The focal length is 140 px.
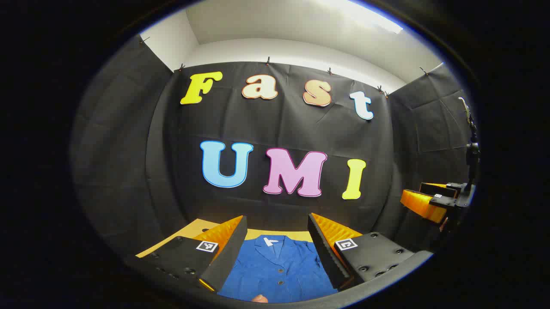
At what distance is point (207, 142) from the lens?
79.9cm

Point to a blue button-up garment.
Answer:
(279, 268)

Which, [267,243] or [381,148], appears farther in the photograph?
[381,148]

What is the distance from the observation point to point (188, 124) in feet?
2.613

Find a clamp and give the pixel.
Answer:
(471, 149)

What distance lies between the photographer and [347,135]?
2.660ft

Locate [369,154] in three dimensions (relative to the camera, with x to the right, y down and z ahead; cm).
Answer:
(67.2, -3.3, 80.8)

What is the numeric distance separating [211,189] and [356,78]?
152.4 centimetres

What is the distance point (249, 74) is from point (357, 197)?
1260 millimetres

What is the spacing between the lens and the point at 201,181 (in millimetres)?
799

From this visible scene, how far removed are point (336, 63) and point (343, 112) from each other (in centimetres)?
60.7

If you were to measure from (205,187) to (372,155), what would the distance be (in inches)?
46.57

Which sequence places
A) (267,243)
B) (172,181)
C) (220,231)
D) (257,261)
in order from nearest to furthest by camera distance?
1. (220,231)
2. (257,261)
3. (267,243)
4. (172,181)

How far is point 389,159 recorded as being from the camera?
80.7 cm

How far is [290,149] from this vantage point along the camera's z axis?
809mm

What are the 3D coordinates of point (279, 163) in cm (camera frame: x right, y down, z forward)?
(2.9, 3.6, 80.7)

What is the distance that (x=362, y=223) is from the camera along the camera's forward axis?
79.9 cm

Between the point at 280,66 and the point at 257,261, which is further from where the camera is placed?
the point at 280,66

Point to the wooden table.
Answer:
(195, 226)

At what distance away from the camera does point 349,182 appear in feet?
2.628
